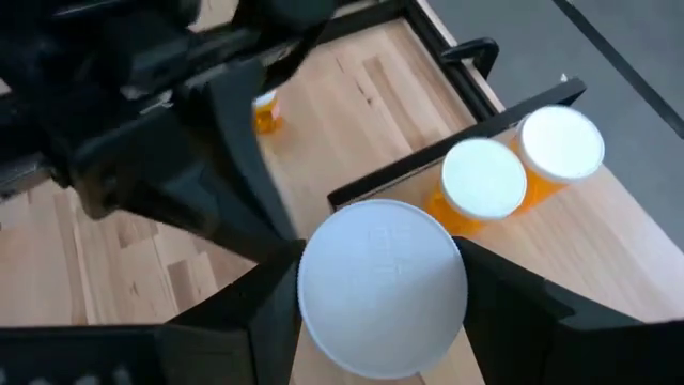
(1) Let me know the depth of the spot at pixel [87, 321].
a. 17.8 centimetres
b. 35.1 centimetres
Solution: b. 35.1 centimetres
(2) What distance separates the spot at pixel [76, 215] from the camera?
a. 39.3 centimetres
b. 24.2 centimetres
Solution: a. 39.3 centimetres
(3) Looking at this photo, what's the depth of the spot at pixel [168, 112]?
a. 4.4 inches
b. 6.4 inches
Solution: a. 4.4 inches
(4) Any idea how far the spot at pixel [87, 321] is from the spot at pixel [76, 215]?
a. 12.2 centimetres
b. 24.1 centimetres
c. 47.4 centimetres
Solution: a. 12.2 centimetres
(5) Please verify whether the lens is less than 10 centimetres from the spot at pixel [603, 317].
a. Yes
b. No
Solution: a. Yes
